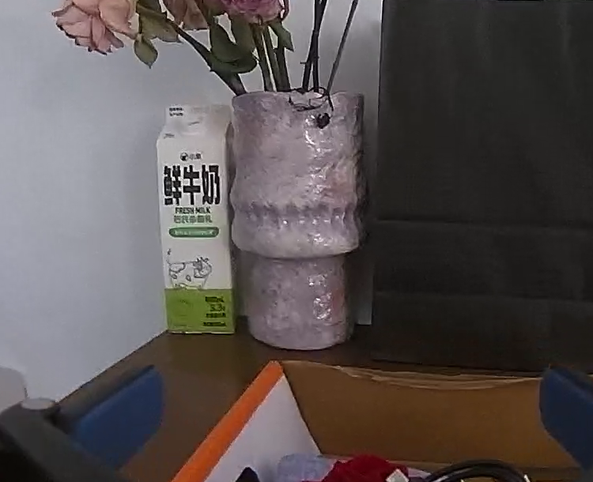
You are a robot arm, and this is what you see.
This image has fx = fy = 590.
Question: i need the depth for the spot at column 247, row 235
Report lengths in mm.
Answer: ~555 millimetres.

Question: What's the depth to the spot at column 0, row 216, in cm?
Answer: ~81 centimetres.

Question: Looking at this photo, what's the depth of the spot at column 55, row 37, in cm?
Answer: ~72 centimetres.

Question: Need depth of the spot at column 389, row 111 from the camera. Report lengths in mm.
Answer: ~503 millimetres.

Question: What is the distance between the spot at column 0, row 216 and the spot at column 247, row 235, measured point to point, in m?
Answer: ~0.48 metres.

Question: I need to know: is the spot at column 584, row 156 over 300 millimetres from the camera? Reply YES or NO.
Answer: YES.

